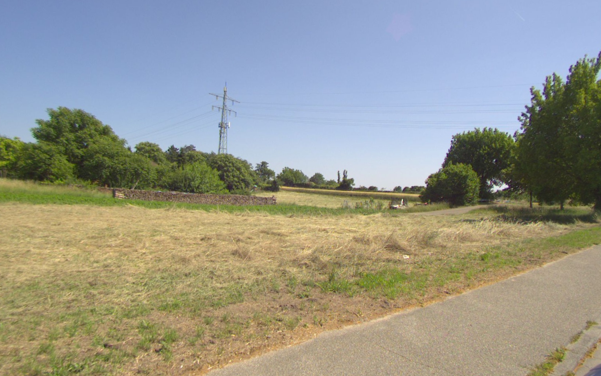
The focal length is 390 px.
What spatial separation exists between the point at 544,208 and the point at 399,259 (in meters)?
47.5

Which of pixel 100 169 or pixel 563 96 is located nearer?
pixel 563 96

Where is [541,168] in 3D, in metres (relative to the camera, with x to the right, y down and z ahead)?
(20.90, -1.58, 36.18)

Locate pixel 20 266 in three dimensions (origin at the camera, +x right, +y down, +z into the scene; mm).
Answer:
(-5102, 1376, 6652)

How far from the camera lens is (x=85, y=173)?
1981 inches

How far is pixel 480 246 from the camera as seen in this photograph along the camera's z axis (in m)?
10.4

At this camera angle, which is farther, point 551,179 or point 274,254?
point 551,179

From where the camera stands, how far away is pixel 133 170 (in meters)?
51.4

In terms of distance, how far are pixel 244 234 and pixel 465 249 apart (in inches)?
249

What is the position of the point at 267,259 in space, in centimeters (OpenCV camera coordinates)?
(-74, 151, 843)

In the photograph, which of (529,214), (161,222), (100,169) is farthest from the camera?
(100,169)

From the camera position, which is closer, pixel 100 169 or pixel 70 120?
pixel 100 169

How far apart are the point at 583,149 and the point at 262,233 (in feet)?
103

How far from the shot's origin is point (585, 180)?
119 feet

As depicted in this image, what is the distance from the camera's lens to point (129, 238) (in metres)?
10.3

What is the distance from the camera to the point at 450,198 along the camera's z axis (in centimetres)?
6032

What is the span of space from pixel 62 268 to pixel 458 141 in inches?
2827

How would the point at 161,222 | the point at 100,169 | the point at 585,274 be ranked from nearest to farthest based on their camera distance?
the point at 585,274, the point at 161,222, the point at 100,169

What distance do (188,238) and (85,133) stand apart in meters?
53.9

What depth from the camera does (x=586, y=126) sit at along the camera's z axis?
3283 cm

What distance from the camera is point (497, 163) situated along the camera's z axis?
66.5m

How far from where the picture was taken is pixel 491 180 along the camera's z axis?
6830 cm

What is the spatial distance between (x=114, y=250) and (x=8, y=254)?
6.78 feet
